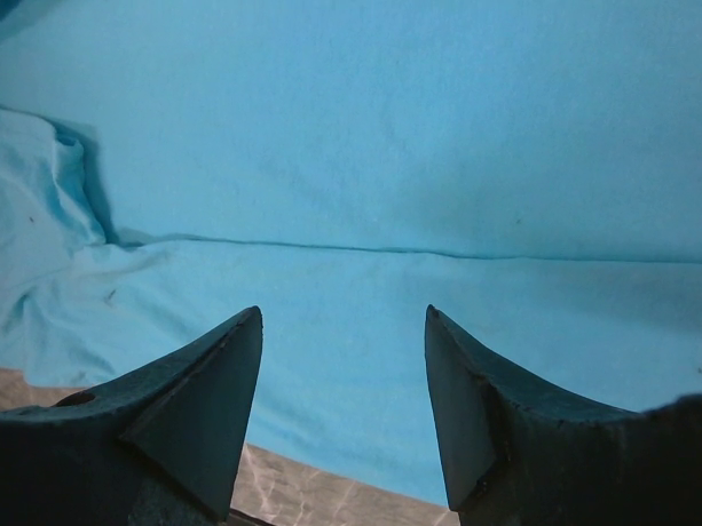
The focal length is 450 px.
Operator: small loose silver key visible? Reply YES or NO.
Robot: NO
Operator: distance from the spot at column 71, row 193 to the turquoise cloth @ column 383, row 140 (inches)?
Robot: That's roughly 7.5 inches.
